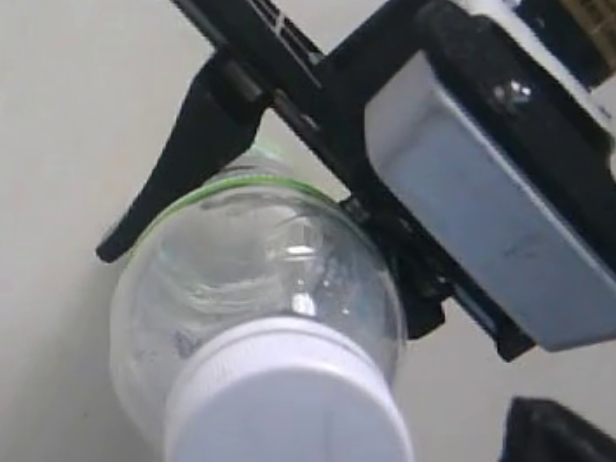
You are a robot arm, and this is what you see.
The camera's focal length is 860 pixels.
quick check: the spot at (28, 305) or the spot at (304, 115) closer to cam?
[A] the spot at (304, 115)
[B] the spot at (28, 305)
A

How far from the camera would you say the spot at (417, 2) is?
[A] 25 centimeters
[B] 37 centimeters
A

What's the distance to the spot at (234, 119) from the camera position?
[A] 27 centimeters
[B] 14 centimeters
A

